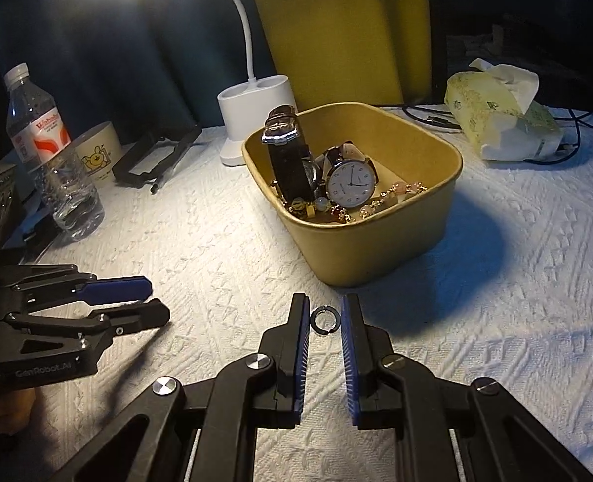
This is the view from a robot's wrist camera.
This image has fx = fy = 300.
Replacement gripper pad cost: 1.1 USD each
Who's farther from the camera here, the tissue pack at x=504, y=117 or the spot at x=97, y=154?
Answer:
The spot at x=97, y=154.
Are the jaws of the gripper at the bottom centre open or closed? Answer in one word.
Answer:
Closed
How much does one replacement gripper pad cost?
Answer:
1.1 USD
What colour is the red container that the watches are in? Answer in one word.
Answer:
Yellow
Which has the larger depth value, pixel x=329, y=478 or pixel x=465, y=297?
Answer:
Pixel x=465, y=297.
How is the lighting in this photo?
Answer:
The lighting is uneven, with a bright tabletop and a dark background.
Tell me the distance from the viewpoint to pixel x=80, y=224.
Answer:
Roughly 0.296 m.
